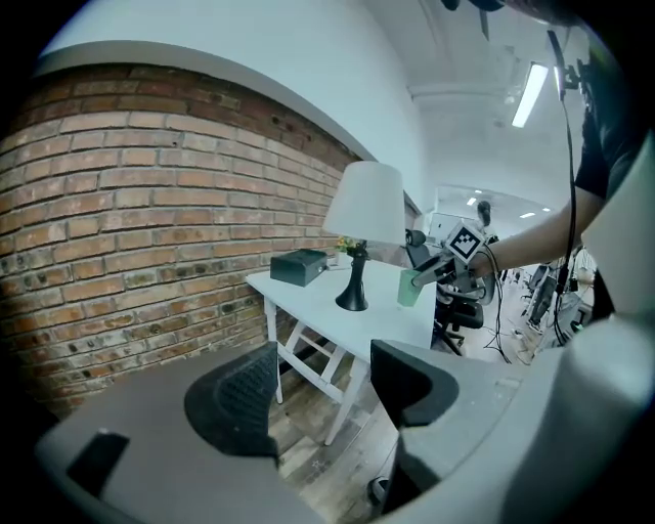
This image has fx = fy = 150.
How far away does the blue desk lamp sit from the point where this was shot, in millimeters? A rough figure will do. not in this picture
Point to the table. (307, 292)
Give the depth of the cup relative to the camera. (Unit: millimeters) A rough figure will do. 379 millimeters
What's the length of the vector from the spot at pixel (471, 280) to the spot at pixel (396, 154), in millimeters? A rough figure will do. 1317 millimeters
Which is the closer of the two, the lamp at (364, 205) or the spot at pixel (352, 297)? the lamp at (364, 205)
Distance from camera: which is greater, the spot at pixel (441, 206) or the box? the spot at pixel (441, 206)
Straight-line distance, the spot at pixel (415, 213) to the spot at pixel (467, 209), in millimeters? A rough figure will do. 2276 millimeters
